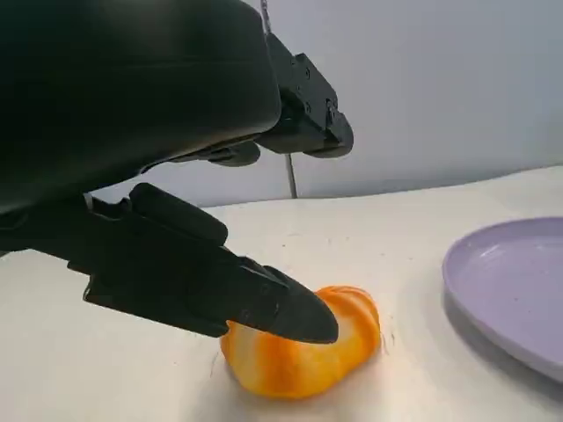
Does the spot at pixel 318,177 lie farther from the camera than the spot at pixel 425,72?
yes
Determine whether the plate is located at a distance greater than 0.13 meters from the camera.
yes
